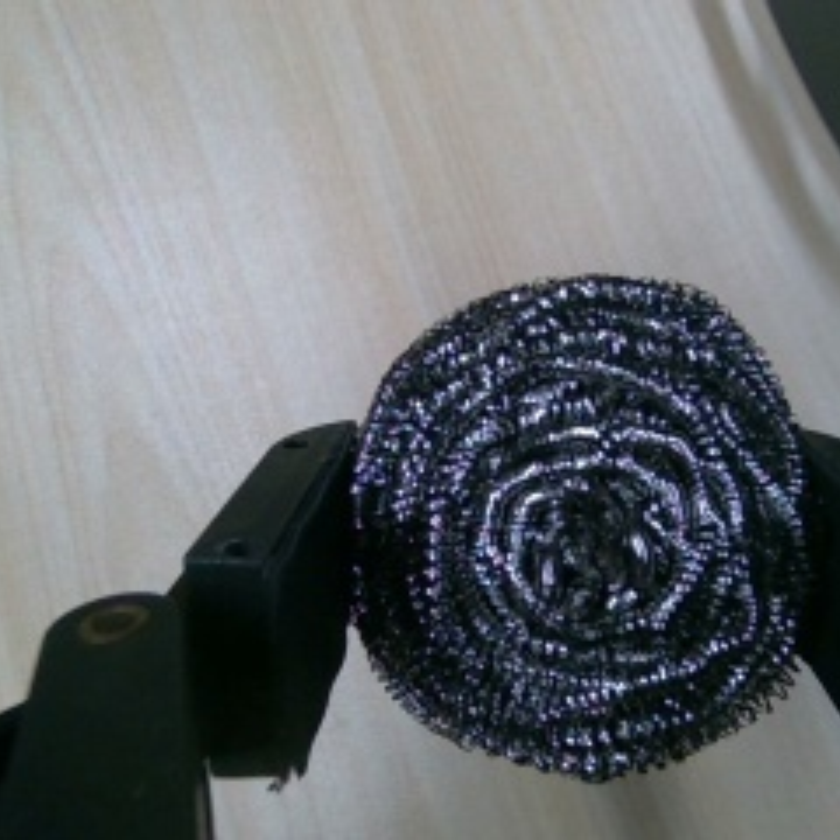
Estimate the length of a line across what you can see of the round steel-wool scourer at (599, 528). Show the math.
True size ≈ 4.4 cm
Opposite edges: (358, 528), (803, 528)
Apparent size = 803 - 358 = 445 px
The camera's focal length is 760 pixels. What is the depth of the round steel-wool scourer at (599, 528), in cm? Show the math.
Depth = focal length · true size / apparent size = 760 · 4.4 / 445 = 7.5 cm
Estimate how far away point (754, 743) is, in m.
0.154
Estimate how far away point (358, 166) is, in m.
0.166
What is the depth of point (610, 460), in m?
0.071
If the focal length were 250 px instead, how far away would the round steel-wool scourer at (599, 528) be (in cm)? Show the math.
Depth = focal length · true size / apparent size = 250 · 4.4 / 445 = 2.5 cm
